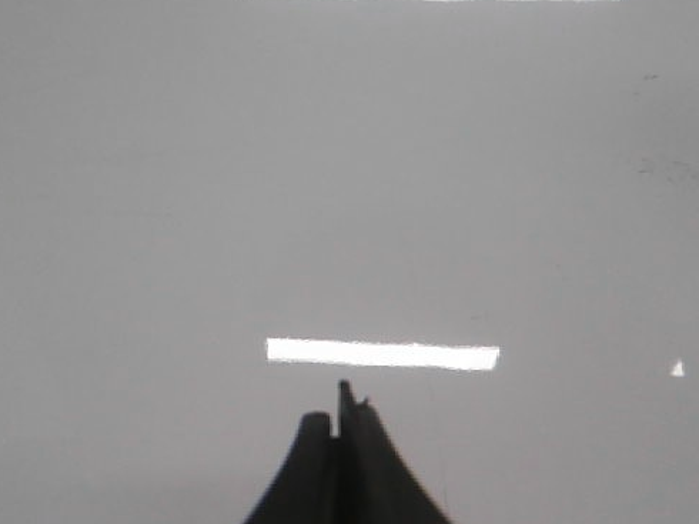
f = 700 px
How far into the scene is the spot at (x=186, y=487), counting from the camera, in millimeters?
364 millimeters
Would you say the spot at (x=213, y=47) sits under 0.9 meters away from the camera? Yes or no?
yes
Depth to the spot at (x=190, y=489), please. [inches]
14 inches
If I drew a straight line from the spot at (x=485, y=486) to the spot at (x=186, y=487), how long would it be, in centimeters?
16 centimeters
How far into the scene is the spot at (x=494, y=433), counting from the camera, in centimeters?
38 centimeters
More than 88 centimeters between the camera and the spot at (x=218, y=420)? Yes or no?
no
